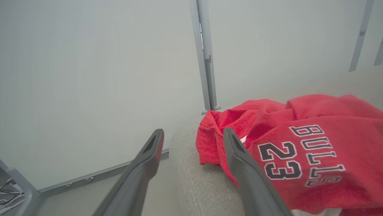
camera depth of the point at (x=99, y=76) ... 59 cm
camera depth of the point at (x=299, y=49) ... 80 cm
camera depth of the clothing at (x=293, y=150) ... 13 cm
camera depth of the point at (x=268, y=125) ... 17 cm
